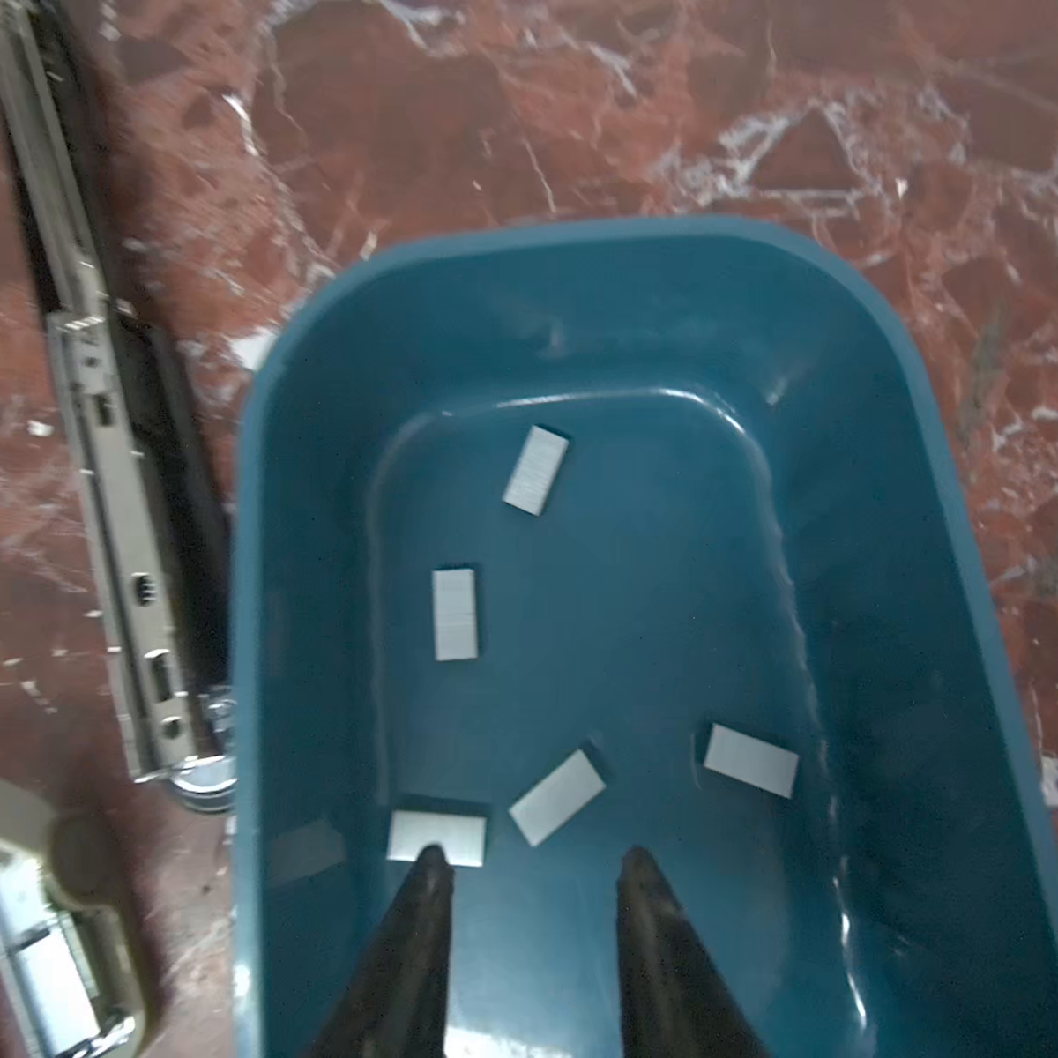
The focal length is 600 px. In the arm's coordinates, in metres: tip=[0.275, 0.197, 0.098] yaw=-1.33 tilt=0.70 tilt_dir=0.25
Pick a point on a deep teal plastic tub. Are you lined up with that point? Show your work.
Deep teal plastic tub: pixel (744, 570)
Going straight down, the gripper lands at: (520, 784)
Error right in the image ≈ 0.074 m
Error up in the image ≈ 0.062 m
Image right, in the arm's axes = (cos(yaw), sin(yaw)) = (cos(-1.33), sin(-1.33)) = (0.238, -0.971)
Image up, in the arm's axes = (-sin(yaw), cos(yaw)) = (0.971, 0.238)
Move = error right × image right + error up × image up = 0.074 × (0.238, -0.971) + 0.062 × (0.971, 0.238) = (0.078, -0.057) m
Goal = tip + move = (0.275, 0.197) + (0.078, -0.057) = (0.353, 0.140) m
Length of the move = √(0.078² + (-0.057)²) = 0.097 m
Lined up (within 0.02 m)? 0.097 ≥ 0.02, so no
